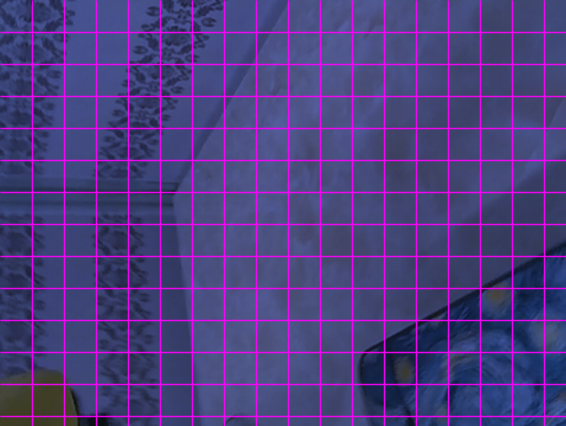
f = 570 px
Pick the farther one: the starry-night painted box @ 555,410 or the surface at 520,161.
the surface at 520,161
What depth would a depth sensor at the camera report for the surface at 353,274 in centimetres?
42.9 centimeters
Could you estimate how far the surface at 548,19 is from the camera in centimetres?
26.9 centimeters
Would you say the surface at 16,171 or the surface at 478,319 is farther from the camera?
the surface at 16,171
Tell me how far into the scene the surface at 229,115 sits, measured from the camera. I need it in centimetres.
66.1 centimeters
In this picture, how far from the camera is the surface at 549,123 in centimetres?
26.9 centimeters
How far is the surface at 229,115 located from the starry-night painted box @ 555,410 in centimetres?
53.1 centimeters
